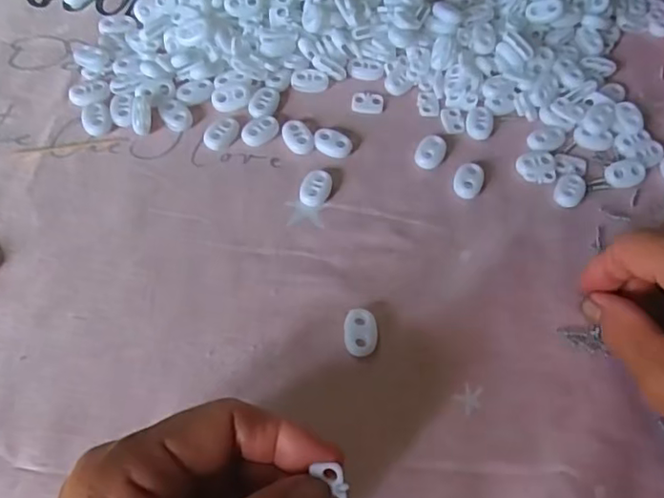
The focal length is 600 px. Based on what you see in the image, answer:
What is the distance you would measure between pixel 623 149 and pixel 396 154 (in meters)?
0.132

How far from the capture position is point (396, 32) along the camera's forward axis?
1.187 ft

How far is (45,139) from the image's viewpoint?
13.01 inches

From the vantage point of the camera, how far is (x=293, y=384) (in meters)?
0.270

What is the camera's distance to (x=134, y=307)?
285 millimetres

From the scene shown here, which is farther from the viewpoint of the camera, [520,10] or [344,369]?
[520,10]

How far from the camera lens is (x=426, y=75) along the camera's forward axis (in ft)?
1.190

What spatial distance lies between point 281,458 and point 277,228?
133 mm

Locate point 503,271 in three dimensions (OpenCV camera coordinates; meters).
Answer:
(0.086, 0.011, 0.305)

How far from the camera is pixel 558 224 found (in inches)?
12.65

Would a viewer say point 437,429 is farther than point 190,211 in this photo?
No

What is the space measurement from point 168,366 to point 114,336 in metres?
0.030

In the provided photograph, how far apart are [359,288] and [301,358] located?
4.5cm

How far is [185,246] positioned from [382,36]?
0.173 m

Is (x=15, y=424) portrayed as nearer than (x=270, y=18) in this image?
Yes

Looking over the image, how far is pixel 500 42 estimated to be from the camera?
1.195 ft

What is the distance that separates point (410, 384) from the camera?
0.275m

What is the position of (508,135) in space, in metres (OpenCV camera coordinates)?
(0.102, -0.066, 0.351)

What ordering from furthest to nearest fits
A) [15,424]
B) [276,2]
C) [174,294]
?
[276,2], [174,294], [15,424]

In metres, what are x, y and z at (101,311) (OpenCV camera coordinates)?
(-0.108, 0.029, 0.283)

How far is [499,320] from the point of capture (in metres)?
0.292

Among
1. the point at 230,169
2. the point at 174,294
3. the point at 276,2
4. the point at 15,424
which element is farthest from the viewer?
the point at 276,2

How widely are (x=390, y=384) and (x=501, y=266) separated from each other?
8.6 cm
